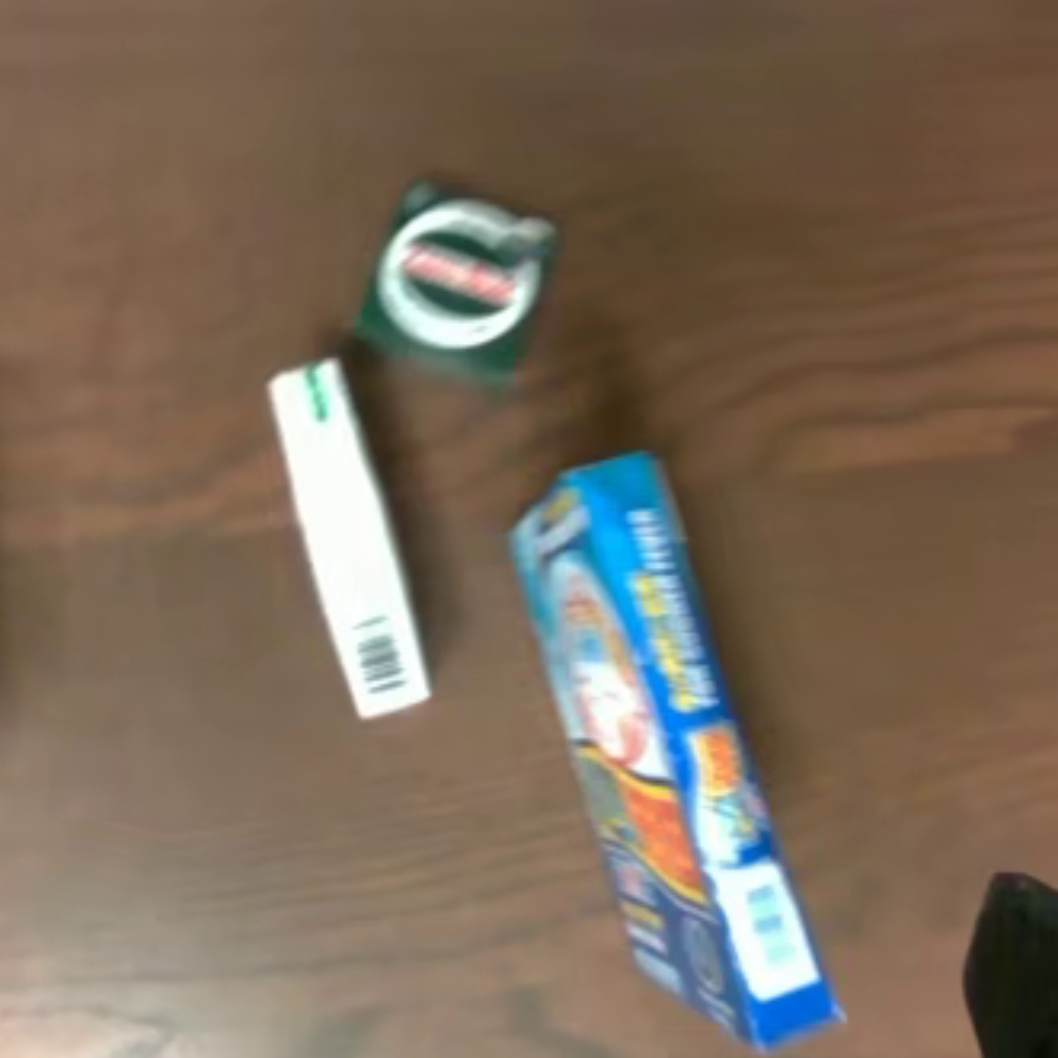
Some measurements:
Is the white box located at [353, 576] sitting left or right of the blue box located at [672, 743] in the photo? left
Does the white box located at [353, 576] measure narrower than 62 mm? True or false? True.
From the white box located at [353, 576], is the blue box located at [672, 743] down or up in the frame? down
